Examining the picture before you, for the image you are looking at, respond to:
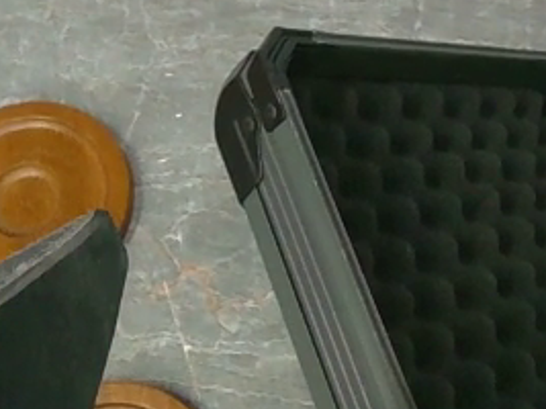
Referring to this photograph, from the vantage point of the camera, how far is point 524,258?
35.0cm

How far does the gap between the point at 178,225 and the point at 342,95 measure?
0.169 metres

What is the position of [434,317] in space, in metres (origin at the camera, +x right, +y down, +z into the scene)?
(0.057, 0.039, 0.308)

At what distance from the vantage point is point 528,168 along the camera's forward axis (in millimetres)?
383

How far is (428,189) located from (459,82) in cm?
6.0

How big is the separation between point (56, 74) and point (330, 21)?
0.515 ft

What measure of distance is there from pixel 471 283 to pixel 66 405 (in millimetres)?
224

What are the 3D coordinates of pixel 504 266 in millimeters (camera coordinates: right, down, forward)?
(91, 24, 342)

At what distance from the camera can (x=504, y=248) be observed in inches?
13.68

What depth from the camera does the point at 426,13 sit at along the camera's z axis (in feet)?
1.636

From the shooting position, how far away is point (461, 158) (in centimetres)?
36.0

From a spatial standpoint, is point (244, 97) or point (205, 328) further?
point (205, 328)

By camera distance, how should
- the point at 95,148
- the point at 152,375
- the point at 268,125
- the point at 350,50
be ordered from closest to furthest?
the point at 268,125 → the point at 350,50 → the point at 152,375 → the point at 95,148

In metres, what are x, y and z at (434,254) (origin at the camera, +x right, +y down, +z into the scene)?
(0.060, 0.018, 0.324)

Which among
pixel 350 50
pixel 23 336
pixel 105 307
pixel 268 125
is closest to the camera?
pixel 23 336

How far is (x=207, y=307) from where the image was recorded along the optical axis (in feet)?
1.500

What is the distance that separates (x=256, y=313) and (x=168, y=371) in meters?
0.050

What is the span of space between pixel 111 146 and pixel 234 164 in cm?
18.8

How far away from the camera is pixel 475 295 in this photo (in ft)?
1.067

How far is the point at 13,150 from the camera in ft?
1.593

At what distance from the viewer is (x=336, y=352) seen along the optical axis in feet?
0.888

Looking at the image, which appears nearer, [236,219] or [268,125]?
[268,125]

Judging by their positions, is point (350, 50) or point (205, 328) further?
point (205, 328)
